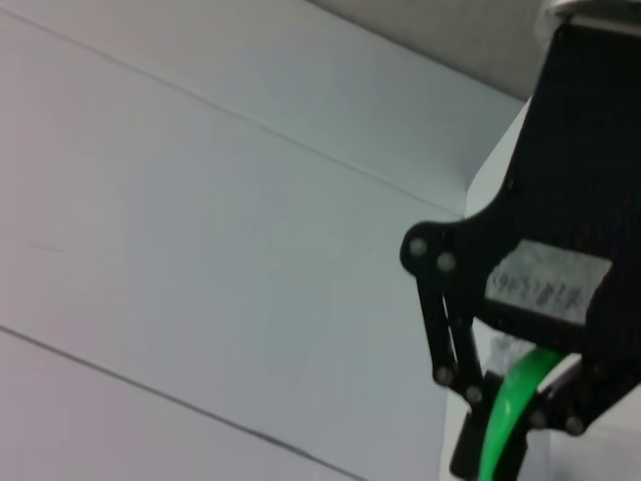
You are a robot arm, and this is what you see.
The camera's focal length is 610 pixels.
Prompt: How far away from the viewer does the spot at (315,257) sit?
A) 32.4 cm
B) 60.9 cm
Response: B

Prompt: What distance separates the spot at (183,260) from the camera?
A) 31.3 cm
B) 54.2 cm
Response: B

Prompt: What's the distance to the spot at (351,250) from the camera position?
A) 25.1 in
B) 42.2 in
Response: A

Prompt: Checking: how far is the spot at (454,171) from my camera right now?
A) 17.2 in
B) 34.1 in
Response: B

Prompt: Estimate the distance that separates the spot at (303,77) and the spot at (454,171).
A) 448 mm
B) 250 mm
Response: B

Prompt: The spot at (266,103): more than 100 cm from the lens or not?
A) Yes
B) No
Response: B

